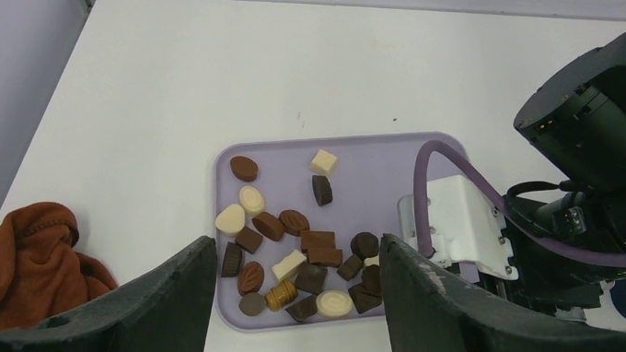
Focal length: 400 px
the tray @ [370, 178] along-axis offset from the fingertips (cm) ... 23.3
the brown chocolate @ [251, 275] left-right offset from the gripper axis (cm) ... left 4.8
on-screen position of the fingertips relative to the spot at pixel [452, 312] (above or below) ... above
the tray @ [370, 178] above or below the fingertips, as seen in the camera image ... above
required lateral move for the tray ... right
